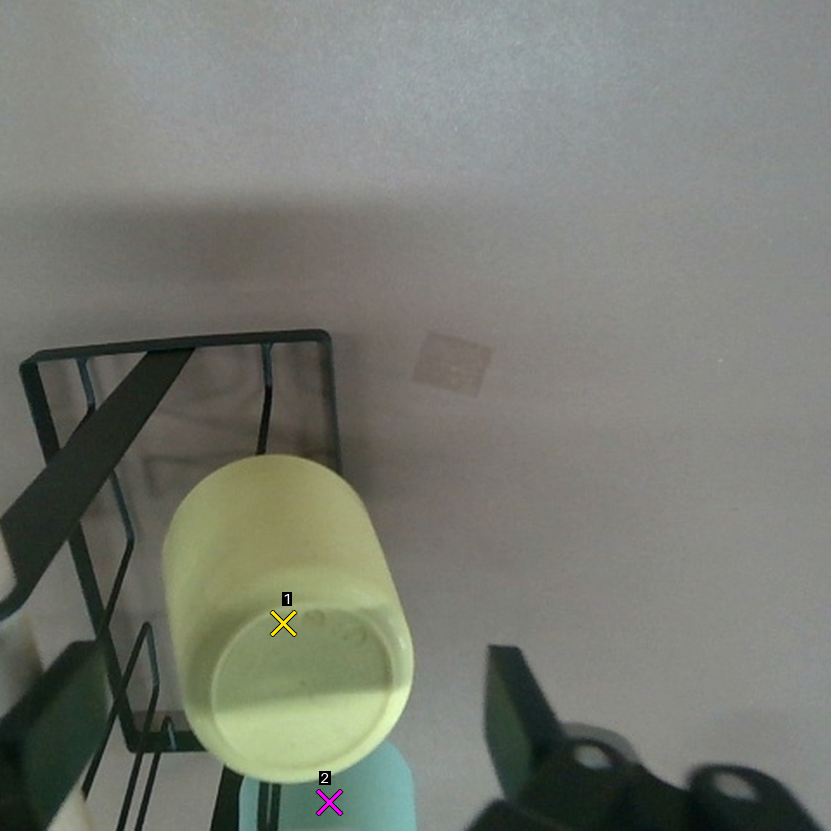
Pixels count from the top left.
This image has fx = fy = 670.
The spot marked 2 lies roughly 4.6 inches from the fingertips.
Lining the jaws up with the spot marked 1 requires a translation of 0.2 inches to the left and 0.4 inches up.
